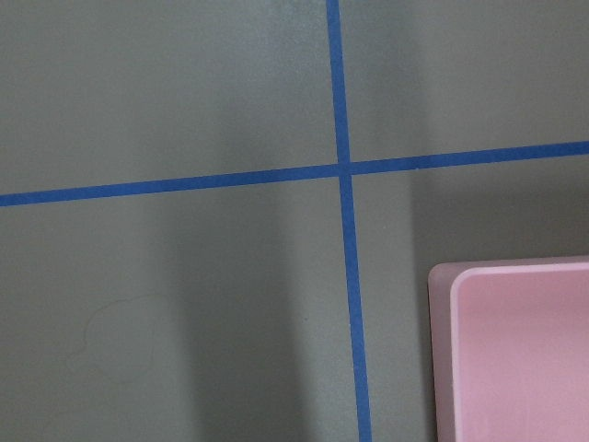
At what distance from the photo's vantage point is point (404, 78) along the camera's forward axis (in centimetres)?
33.4

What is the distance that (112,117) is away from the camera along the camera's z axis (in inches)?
13.96

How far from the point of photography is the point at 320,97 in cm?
34.0

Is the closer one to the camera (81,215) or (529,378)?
(529,378)

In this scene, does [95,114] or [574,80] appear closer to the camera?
[574,80]

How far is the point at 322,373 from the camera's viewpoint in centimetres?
34.4

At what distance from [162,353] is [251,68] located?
0.806ft

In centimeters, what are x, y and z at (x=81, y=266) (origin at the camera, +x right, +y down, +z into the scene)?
(-18.1, 4.0, 35.9)

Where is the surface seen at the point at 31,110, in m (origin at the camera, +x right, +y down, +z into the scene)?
(-0.224, -0.092, 0.360)

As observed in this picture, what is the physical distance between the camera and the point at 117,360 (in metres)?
0.358

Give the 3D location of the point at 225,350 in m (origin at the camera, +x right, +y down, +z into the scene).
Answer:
(-0.058, 0.108, 0.351)

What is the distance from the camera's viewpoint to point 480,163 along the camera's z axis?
13.02 inches

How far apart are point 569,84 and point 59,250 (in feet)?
1.415

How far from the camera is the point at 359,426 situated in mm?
342

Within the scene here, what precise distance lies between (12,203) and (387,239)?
0.318 meters

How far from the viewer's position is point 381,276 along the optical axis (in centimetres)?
33.9

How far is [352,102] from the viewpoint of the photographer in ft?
1.110

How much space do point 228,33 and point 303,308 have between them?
0.759 feet

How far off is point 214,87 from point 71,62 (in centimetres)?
12.5

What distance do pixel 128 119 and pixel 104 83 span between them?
1.44 inches
